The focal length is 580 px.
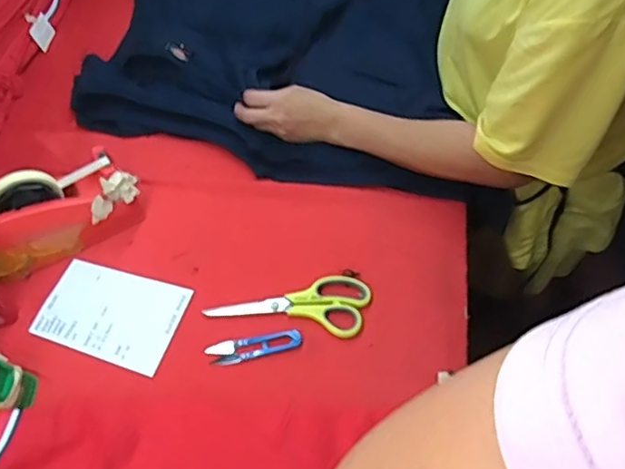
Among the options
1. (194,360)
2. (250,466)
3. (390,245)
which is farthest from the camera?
(390,245)

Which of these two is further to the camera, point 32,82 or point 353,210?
point 32,82

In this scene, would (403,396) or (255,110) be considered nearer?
(403,396)

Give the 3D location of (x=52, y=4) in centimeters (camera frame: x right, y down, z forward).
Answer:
(-45.5, -40.3, 96.9)

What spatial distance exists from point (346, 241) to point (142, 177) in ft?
0.976

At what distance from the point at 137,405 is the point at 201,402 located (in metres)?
0.069

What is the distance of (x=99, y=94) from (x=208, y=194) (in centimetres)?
24.3

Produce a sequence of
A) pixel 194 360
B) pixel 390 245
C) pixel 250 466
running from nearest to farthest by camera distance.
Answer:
pixel 250 466, pixel 194 360, pixel 390 245

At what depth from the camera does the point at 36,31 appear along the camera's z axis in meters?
0.925

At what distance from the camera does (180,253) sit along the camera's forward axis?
71.9cm

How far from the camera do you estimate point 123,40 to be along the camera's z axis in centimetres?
96.2

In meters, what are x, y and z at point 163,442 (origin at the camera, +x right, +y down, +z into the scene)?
(-0.150, 0.209, 0.574)

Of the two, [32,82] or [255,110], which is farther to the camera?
[32,82]

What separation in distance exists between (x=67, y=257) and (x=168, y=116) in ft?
0.808

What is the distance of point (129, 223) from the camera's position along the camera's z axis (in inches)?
29.39

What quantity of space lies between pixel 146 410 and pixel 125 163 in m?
0.362

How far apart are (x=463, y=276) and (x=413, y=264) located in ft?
0.188

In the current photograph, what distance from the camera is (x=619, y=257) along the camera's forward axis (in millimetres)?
1156

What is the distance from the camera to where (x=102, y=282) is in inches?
27.43

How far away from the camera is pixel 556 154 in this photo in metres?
0.641

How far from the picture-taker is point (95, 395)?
0.608 metres

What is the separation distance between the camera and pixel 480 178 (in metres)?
0.705

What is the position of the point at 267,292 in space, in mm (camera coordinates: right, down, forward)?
(-54, 69, 684)
